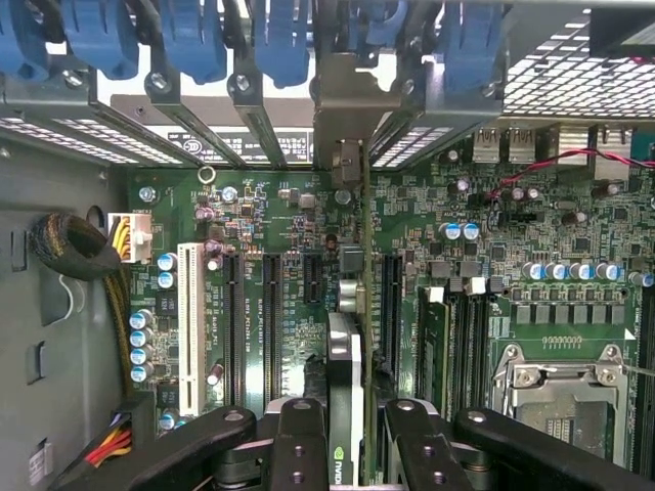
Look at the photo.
What's farther from the viewpoint: the gpu at [352, 409] or pixel [523, 441]? Tell me briefly.
Answer: Farther: the gpu at [352, 409]
What's farther from the viewpoint: pixel [95, 50] or the motherboard at [491, 265]? Tell me briefly.
Answer: Farther: the motherboard at [491, 265]
What's farther from the viewpoint: pixel [539, 39] or pixel [612, 220]? Tell me briefly.
Answer: Farther: pixel [612, 220]
